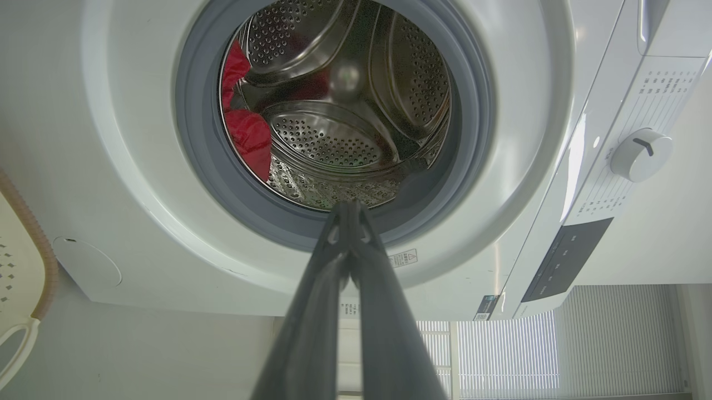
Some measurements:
**Question:** Say how much deeper the surface at <237, 335> sits than the surface at <120, 251>. Use inches. Answer in a sentence.
**Answer:** It's 28.2 inches farther away.

**Question:** Of the two, the surface at <544, 161> and the surface at <425, 110>, which is closest to the camera? Answer in a sentence.
**Answer:** The surface at <544, 161> is nearer the lens.

**Question:** Do you think the surface at <324, 122> or the surface at <423, 263> is closer to the camera? Answer in a sentence.
**Answer:** The surface at <423, 263> is closest.

**Question:** does the surface at <79, 166> sit further than 30 inches away from the lens
**Answer:** no

